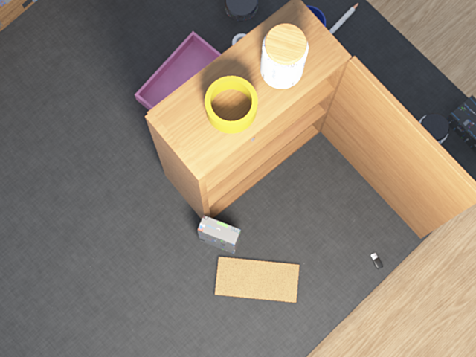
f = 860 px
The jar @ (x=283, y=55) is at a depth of 1.49 meters.
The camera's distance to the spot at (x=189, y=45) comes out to 2.19 meters.
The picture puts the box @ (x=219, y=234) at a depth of 1.92 meters.
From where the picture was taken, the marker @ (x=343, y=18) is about 2.20 meters away.
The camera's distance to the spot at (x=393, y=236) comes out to 2.09 meters.
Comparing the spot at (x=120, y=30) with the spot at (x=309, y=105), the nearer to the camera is the spot at (x=309, y=105).
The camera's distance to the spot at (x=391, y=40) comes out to 2.20 meters.
